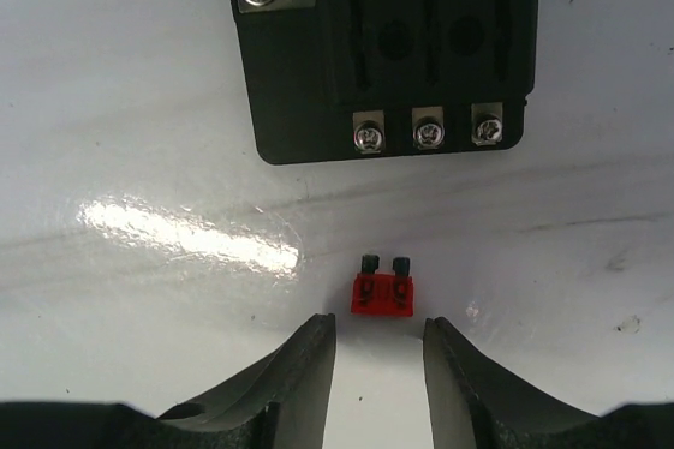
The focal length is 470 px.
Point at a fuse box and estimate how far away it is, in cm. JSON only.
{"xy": [385, 69], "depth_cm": 10.2}
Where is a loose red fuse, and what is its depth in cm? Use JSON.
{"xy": [382, 293], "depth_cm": 14.3}
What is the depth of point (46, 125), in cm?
12.6
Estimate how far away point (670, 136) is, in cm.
12.7
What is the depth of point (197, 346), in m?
0.154
